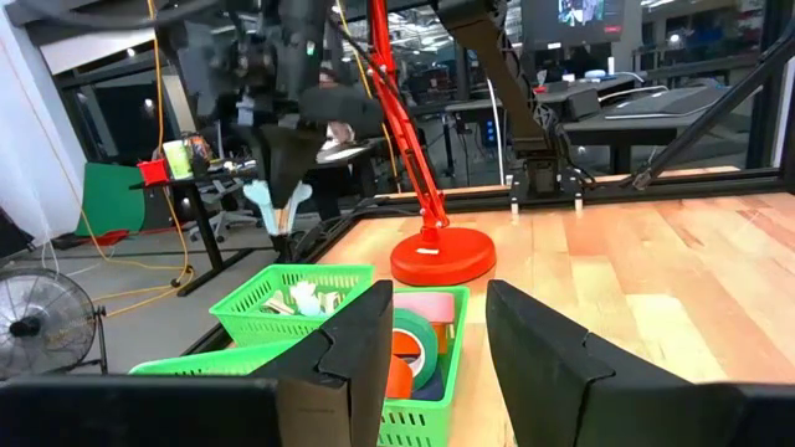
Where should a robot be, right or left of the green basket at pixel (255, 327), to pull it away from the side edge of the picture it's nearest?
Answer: right
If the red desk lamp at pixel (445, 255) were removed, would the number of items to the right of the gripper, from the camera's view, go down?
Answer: yes
